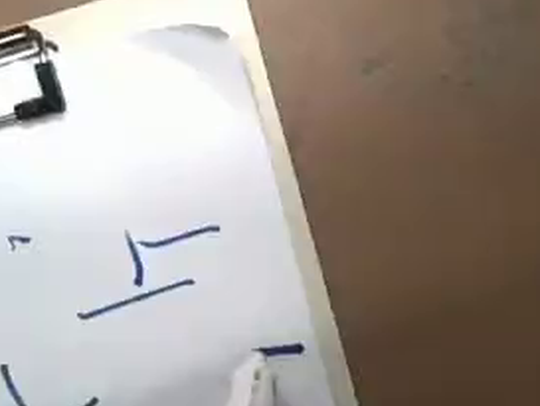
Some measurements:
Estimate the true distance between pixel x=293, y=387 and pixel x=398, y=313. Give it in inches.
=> 1.7 inches
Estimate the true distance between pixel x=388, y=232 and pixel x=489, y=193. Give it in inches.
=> 1.4 inches
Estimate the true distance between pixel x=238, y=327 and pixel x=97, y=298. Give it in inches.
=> 1.9 inches
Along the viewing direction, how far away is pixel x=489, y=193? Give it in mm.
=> 253 millimeters
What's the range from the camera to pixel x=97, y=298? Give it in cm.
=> 25.6 centimeters
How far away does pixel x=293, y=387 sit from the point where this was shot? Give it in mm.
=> 260 millimeters
